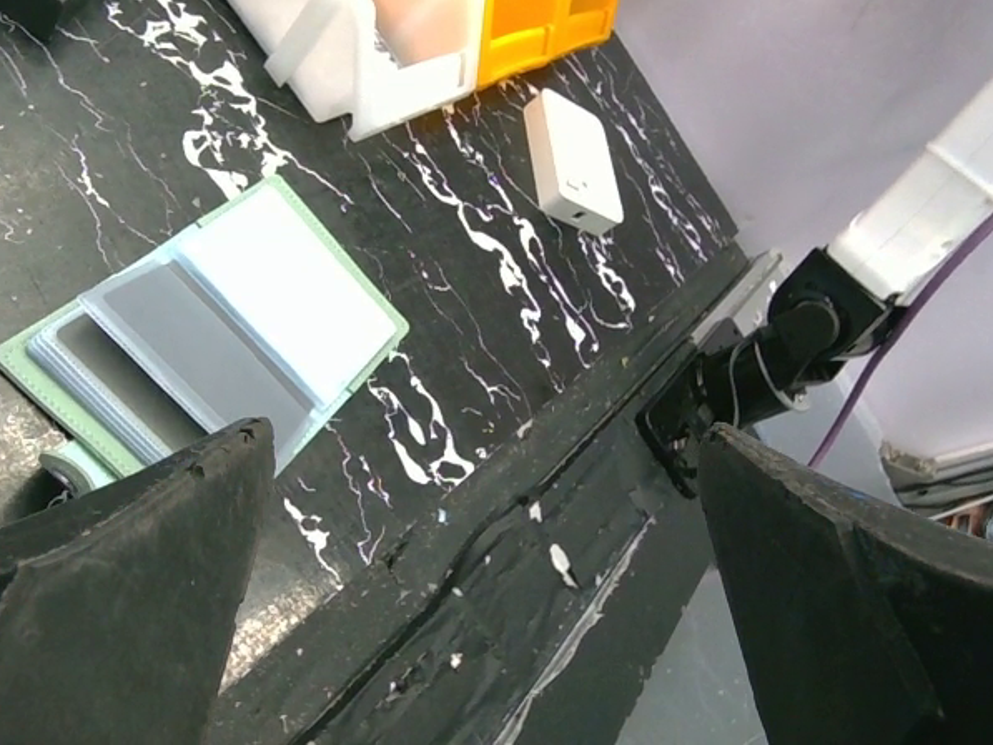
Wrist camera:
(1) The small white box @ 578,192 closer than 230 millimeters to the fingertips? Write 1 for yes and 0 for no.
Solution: 0
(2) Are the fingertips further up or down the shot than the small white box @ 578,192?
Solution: The fingertips are further down in the shot.
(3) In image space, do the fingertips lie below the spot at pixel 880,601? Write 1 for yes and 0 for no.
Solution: 0.
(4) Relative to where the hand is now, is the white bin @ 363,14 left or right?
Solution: From what I can see, left.
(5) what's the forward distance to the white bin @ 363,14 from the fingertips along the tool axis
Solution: Looks like 26.6 centimeters.
